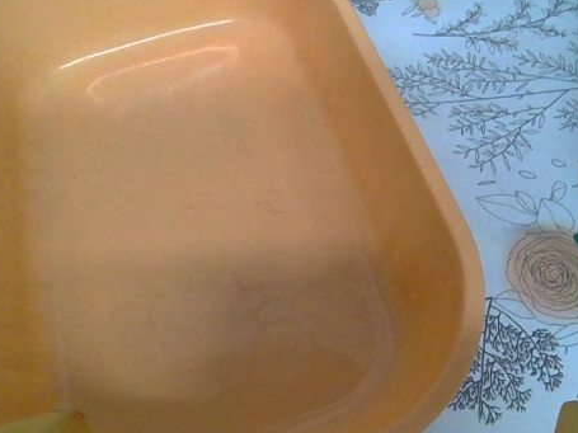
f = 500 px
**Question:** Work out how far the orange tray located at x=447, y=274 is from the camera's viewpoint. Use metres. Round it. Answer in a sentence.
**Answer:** The range from the camera to the orange tray located at x=447, y=274 is 0.14 m.

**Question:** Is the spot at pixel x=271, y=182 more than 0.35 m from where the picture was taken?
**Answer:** no

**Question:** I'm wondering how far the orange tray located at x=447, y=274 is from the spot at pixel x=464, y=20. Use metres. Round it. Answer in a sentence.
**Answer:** The distance of the spot at pixel x=464, y=20 from the orange tray located at x=447, y=274 is about 0.18 m.

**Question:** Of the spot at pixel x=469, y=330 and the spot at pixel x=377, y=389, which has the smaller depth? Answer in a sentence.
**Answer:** Comparing the spot at pixel x=469, y=330 with the spot at pixel x=377, y=389, the nearer to the camera is the spot at pixel x=469, y=330.

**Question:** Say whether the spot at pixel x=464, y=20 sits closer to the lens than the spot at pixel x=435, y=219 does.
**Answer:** no

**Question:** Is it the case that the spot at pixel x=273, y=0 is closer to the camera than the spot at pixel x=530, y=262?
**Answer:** no

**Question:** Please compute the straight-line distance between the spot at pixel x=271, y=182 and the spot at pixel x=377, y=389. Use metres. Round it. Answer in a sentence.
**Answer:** The estimated distance from the spot at pixel x=377, y=389 to the spot at pixel x=271, y=182 is 0.10 m.

